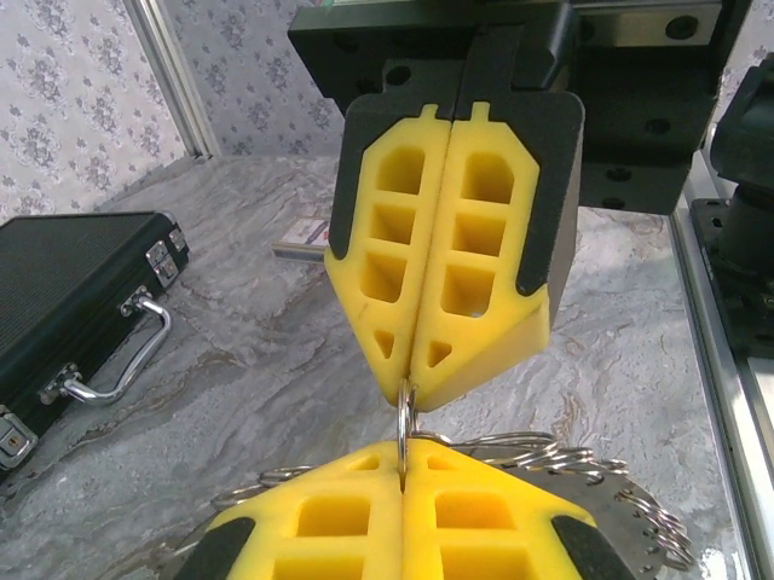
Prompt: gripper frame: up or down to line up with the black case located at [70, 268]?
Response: Move the gripper down.

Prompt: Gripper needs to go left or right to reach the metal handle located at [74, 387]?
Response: The answer is left.

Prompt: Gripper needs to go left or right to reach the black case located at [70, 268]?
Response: The answer is left.

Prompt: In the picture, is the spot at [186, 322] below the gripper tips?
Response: No.

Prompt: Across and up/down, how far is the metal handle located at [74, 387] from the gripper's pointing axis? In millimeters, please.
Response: It's 239 mm left and 142 mm down.

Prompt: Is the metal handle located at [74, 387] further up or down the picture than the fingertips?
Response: In the picture, the metal handle located at [74, 387] appears further up.

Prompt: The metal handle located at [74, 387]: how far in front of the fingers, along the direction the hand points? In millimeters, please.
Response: 211 mm.

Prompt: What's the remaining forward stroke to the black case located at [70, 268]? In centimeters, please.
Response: 30.2 cm forward.

